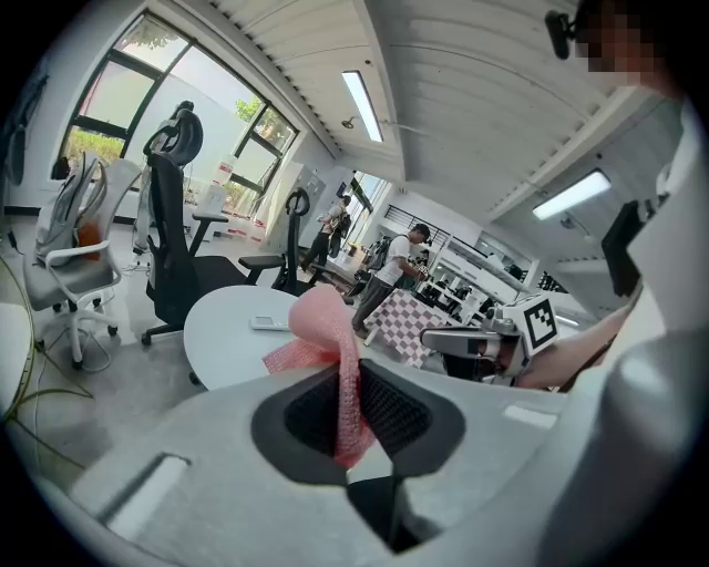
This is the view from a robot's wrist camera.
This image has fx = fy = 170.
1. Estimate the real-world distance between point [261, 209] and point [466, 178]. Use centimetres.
387.3 centimetres
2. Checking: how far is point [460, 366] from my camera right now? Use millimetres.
185 millimetres
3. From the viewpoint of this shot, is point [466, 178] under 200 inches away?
yep
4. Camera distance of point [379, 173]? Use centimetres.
339.5 centimetres
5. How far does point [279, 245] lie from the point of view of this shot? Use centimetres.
328.0 centimetres
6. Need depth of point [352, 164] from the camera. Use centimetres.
362.1 centimetres
